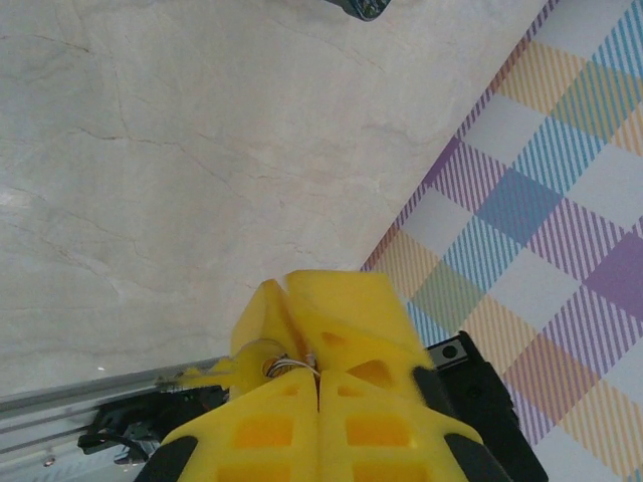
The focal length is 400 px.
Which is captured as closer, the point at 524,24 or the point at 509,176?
the point at 524,24

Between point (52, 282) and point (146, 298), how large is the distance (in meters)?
0.085

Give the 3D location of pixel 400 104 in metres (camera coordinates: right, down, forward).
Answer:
(0.095, -0.155, 0.443)

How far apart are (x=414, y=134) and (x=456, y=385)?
1.347 ft

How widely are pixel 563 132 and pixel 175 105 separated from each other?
55.0 cm

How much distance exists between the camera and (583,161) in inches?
21.67

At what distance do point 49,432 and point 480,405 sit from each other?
0.413m

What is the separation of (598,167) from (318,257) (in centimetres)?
40.7

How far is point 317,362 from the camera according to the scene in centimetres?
9.7

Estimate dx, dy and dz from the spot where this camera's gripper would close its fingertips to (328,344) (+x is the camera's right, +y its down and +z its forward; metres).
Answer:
(0.002, -0.010, 0.003)

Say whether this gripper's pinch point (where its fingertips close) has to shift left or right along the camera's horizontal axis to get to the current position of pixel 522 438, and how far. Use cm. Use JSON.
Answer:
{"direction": "right", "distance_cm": 6.5}

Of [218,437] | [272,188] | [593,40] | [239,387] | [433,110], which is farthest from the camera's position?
[593,40]

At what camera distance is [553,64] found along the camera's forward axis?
1.909ft

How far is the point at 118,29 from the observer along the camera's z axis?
218 millimetres

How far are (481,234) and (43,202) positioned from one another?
568mm

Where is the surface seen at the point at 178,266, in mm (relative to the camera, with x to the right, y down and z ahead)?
(-126, 22, 361)

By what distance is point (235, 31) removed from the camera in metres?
0.265

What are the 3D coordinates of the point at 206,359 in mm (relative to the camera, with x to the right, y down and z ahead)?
(-137, 147, 492)

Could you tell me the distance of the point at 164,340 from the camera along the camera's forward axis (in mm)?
411

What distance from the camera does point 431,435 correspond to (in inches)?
2.48

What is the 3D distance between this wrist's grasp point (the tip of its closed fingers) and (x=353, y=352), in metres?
0.012

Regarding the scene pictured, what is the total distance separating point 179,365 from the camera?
1.496 ft

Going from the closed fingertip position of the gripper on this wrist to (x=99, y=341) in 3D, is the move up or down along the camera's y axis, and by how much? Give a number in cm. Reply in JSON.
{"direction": "down", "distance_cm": 5.4}

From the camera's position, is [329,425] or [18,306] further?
[18,306]

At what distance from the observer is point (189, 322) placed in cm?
42.2

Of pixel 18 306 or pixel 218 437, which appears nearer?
pixel 218 437

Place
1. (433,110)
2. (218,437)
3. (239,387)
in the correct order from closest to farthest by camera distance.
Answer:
(218,437), (239,387), (433,110)
